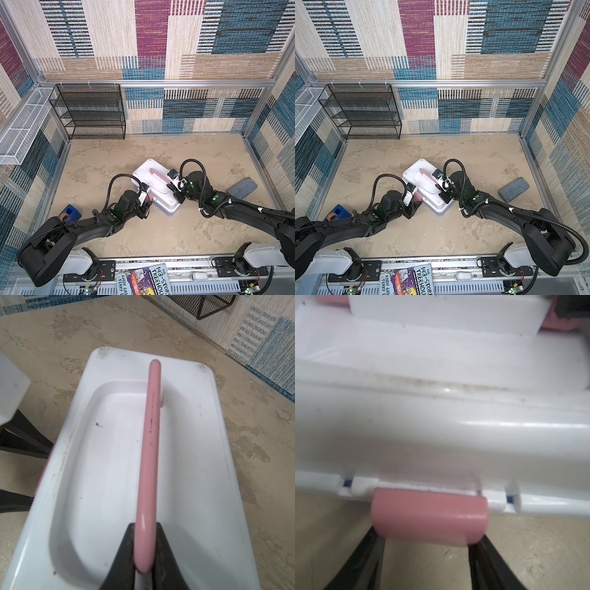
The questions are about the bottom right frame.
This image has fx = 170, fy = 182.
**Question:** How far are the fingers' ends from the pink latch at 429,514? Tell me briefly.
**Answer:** About 3.6 cm.

